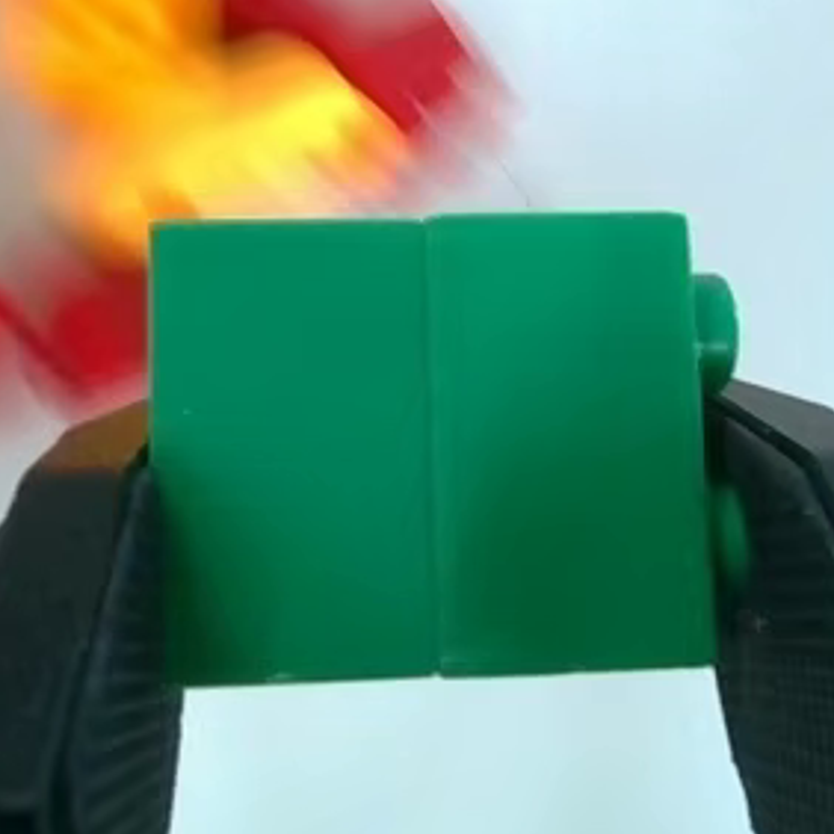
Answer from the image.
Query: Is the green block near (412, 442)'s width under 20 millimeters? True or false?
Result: False.
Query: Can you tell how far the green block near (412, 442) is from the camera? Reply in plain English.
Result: The distance between the lens and the green block near (412, 442) is 3.3 inches.
